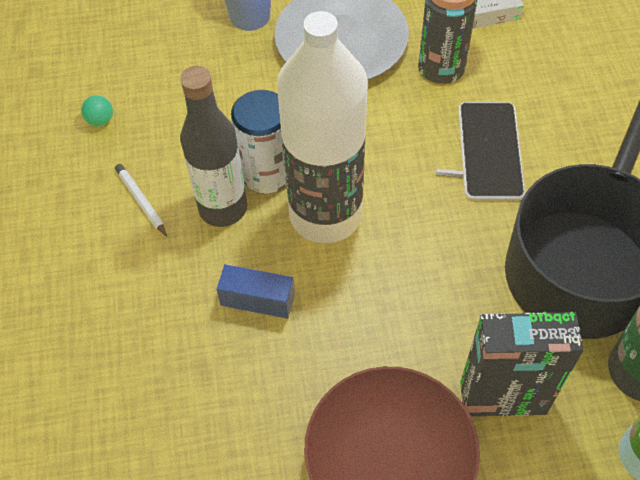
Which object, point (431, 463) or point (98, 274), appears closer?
point (431, 463)

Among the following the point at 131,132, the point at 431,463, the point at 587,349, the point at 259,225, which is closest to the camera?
the point at 431,463

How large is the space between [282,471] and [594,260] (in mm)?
427

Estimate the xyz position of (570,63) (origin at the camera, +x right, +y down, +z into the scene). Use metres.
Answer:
(0.332, -0.234, 1.169)

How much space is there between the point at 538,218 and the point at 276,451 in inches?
16.10

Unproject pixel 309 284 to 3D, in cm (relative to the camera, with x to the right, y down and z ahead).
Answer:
(-1.2, 5.1, 100.7)

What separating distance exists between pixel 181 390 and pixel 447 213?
0.373m

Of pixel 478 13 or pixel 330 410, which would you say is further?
pixel 478 13

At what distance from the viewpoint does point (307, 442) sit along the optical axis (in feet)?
2.869

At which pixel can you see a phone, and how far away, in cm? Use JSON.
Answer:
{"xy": [490, 152], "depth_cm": 108.7}

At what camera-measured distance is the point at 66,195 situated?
3.534 ft

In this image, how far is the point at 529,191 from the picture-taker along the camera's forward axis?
0.952 m

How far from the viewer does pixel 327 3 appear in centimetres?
121.9

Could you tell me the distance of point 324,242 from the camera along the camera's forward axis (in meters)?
1.033

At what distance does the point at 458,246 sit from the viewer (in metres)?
1.028

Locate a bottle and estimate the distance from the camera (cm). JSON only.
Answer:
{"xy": [211, 152], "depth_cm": 92.7}

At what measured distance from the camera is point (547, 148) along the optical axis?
1098 mm

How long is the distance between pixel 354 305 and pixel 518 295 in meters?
0.182

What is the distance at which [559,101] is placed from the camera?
3.729ft
